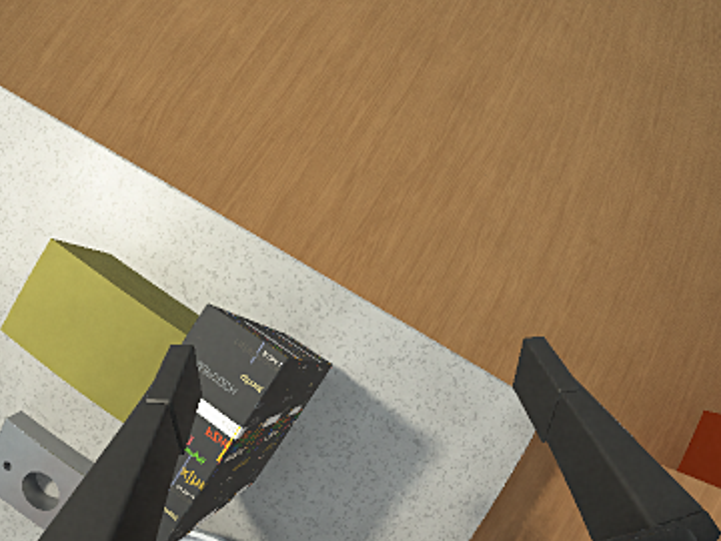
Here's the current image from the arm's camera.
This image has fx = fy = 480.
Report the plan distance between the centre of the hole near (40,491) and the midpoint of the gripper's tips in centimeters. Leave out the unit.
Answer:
23.1
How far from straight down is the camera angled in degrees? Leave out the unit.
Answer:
12
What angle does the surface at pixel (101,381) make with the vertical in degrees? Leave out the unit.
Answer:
90
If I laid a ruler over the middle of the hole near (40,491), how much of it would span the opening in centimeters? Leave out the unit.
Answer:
3.2
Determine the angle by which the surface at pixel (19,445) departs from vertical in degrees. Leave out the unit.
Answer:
89
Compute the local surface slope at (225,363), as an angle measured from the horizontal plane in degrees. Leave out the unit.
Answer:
17
